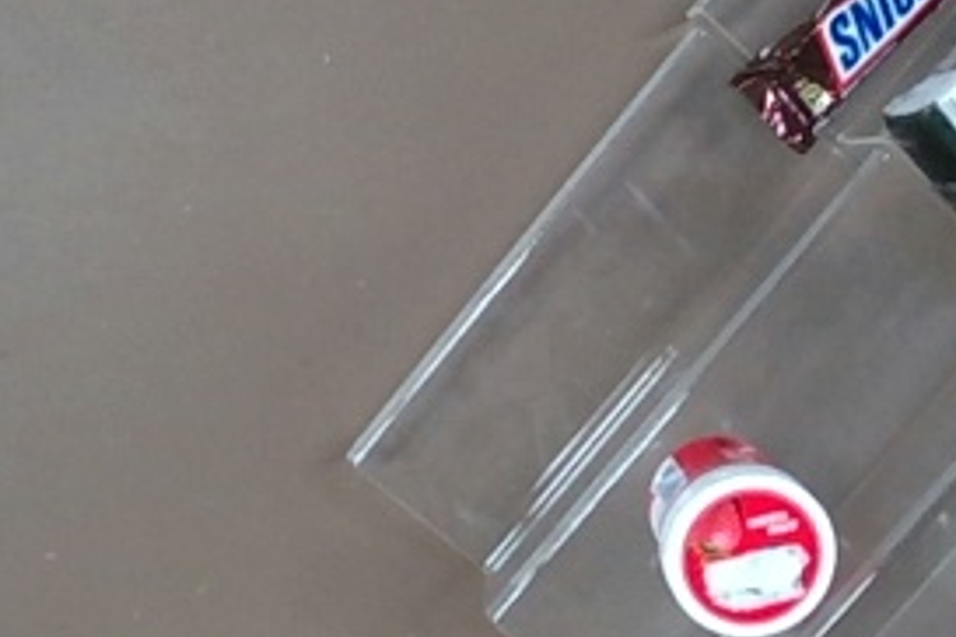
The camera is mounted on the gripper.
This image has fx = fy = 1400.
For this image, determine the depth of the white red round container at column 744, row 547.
40.0 centimeters

